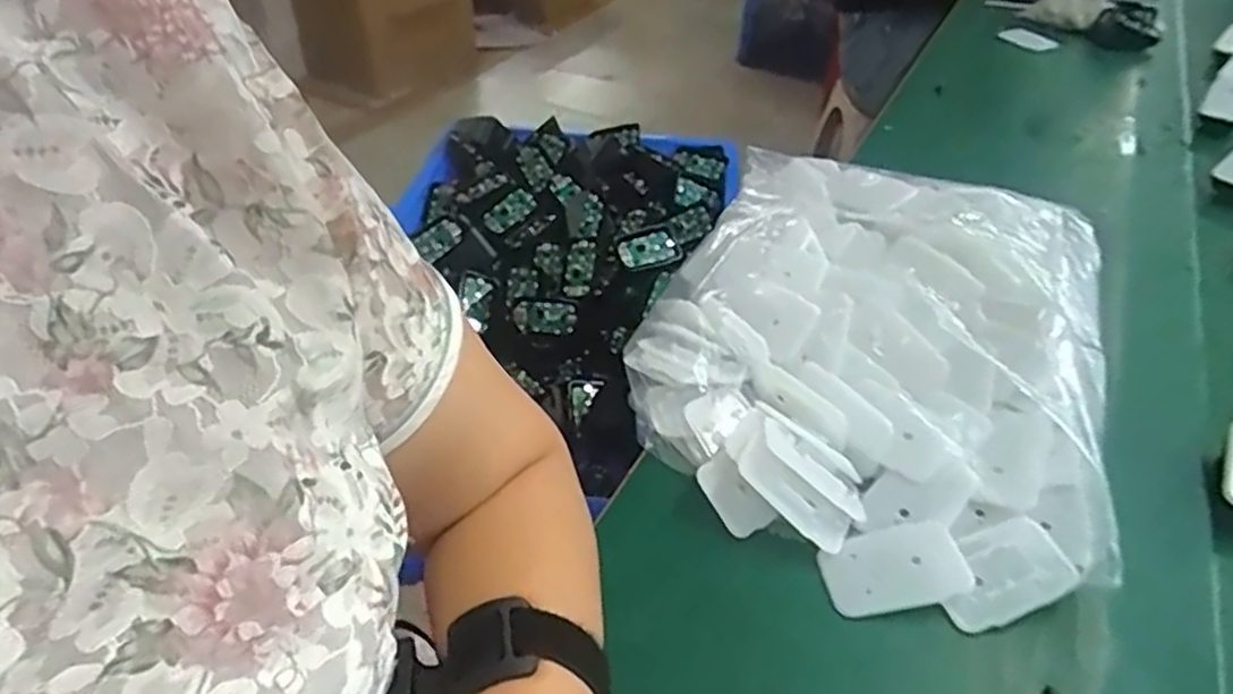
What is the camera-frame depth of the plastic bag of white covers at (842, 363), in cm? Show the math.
Opposite edges: (627, 375), (1106, 375)
Actual size across the view ≈ 31.4 cm
Size in the image = 1106 − 627 = 479 px
Focal length ≈ 770 px
Depth = focal length × actual size ÷ size in the image = 770 × 31.4 ÷ 479 = 50.5 cm
